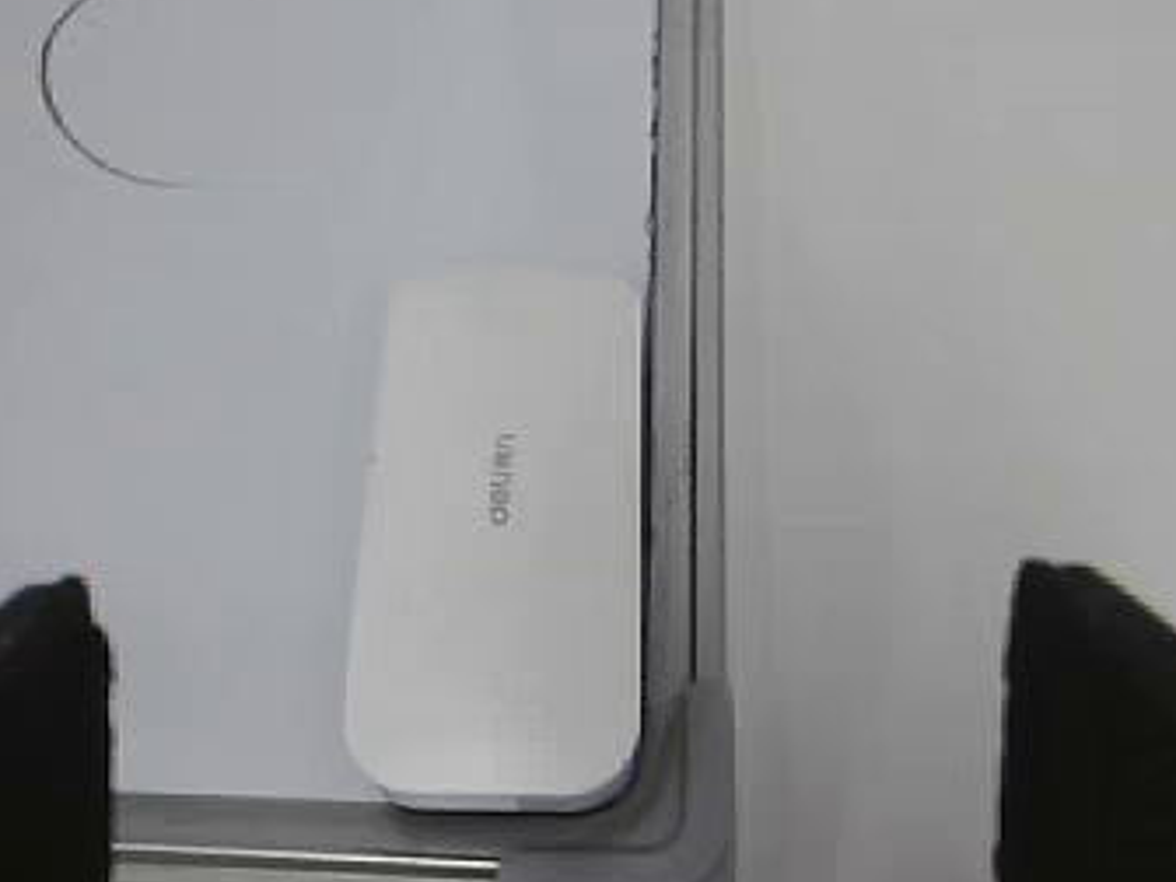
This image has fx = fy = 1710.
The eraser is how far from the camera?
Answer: about 37.4 centimetres
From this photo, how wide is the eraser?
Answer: about 6.2 centimetres
